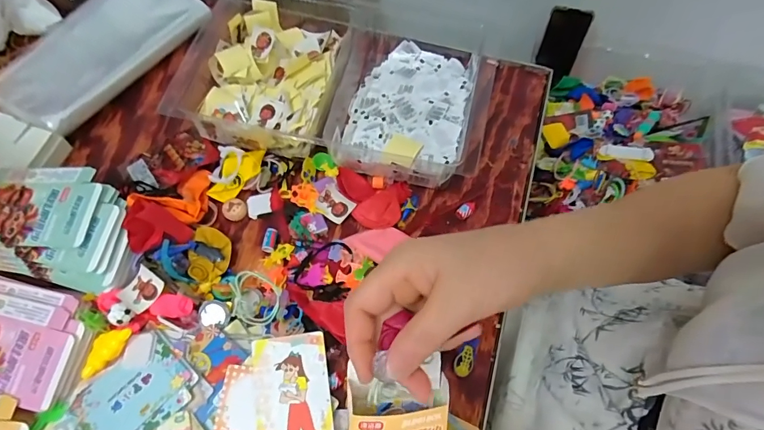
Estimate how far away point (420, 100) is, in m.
0.455
